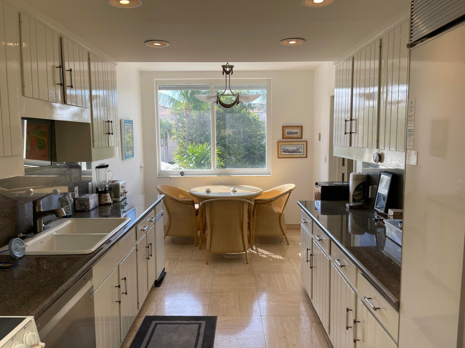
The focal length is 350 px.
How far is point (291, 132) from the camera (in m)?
5.502
